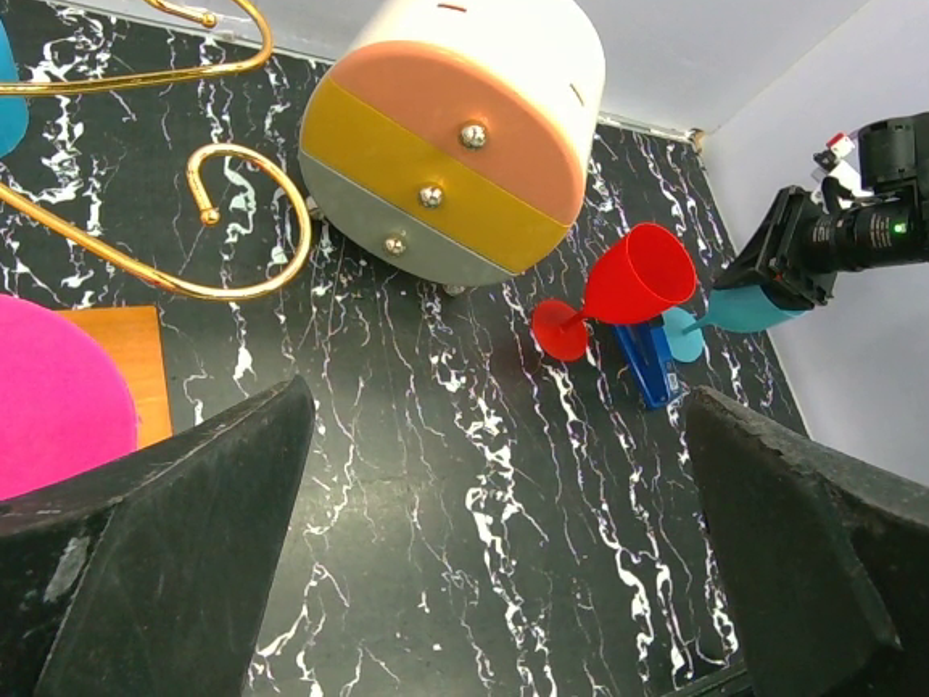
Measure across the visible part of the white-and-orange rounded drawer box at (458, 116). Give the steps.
True size ≈ 20.7 cm
Edge pixels: (359, 36), (577, 211)
Apparent size = √((577 - 359)² + (211 - 36)²) = 280 px
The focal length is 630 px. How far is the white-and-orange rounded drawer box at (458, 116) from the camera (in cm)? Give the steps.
Depth = focal length × true size / apparent size = 630 × 20.7 / 280 = 46.6 cm
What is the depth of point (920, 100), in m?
0.796
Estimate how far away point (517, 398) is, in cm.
63.7
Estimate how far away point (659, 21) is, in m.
0.815
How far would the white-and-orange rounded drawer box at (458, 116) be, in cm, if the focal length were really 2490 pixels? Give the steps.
Depth = focal length × true size / apparent size = 2490 × 20.7 / 280 = 184.1 cm
